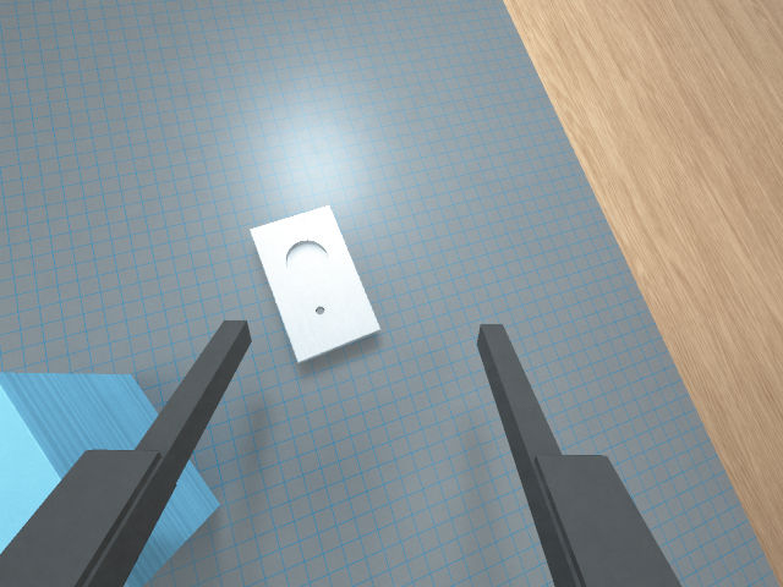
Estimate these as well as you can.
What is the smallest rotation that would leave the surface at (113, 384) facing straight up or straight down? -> 90°
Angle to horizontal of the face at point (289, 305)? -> 0°
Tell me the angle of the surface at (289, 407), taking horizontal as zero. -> 0°
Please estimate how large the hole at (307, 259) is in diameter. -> 2.4 cm
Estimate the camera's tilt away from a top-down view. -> 16°
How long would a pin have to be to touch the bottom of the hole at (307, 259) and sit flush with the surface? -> 0.6 cm
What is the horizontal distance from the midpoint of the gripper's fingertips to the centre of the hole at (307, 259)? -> 5.4 cm
